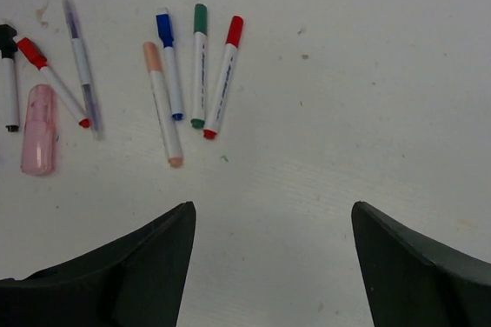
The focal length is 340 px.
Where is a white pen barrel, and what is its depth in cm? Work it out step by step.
Location: (11, 96)
Endpoints: (8, 58), (12, 126)
Apparent size = sqrt((12 - 8)^2 + (126 - 58)^2) = 68 px
Actual size: about 6.6 cm
Depth = focal length * actual size / apparent size = 340 * 6.6 / 68 = 33.0 cm
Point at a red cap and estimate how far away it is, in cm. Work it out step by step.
Location: (235, 30)
Endpoints: (232, 43), (239, 16)
Apparent size = sqrt((239 - 232)^2 + (43 - 16)^2) = 28 px
Actual size: about 2.8 cm
Depth = focal length * actual size / apparent size = 340 * 2.8 / 28 = 34.0 cm
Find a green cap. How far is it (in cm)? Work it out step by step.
Location: (201, 10)
Endpoints: (200, 31), (201, 3)
Apparent size = sqrt((201 - 200)^2 + (31 - 3)^2) = 28 px
Actual size: about 2.8 cm
Depth = focal length * actual size / apparent size = 340 * 2.8 / 28 = 34.0 cm
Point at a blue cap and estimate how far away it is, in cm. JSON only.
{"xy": [163, 21], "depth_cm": 32.6}
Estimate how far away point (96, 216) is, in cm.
31.0
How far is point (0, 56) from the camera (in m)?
0.330
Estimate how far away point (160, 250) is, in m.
0.099
